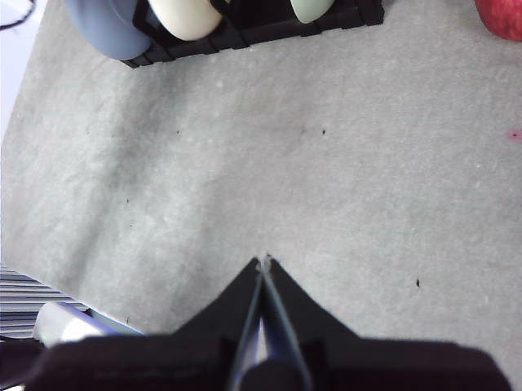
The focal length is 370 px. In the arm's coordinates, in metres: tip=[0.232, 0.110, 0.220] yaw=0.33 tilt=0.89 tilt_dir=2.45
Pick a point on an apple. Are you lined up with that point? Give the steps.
Apple: at (502, 16)
Where the gripper would land, going straight down: (412, 311)
Gap right in the picture ~ 0.099 m
Gap up in the picture ~ 0.196 m
Picture right, in the arm's axes = (cos(yaw), sin(yaw)) = (cos(0.33), sin(0.33)) = (0.946, 0.324)
Picture up, in the arm's axes = (-sin(yaw), cos(yaw)) = (-0.324, 0.946)
Move = gap right * picture right + gap up * picture up = 0.099 * (0.946, 0.324) + 0.196 * (-0.324, 0.946) = (0.030, 0.217) m
New position = tip + move = (0.232, 0.110) + (0.030, 0.217) = (0.262, 0.327) m
Distance to move = sqrt(0.030**2 + 0.217**2) = 0.219 m
Lined up (within 0.02 m)? 0.219 >= 0.02, so no
